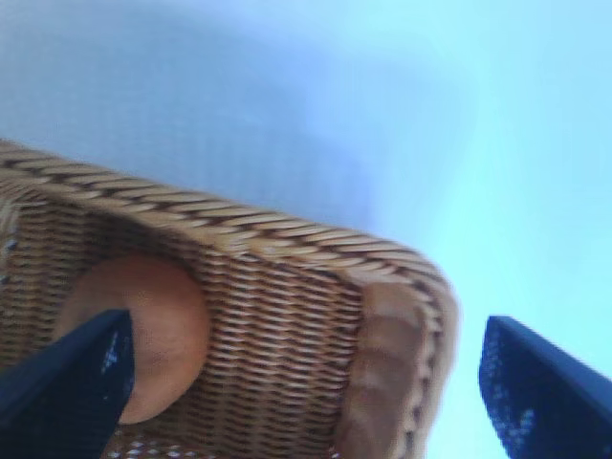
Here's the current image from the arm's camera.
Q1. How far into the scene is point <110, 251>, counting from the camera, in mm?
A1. 290 mm

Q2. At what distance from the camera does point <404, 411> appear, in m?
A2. 0.208 m

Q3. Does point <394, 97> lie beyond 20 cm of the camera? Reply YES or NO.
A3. YES

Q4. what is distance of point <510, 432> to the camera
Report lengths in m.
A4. 0.108 m

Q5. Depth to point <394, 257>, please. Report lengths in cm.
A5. 19.7 cm

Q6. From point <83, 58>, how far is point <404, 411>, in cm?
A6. 26.1 cm

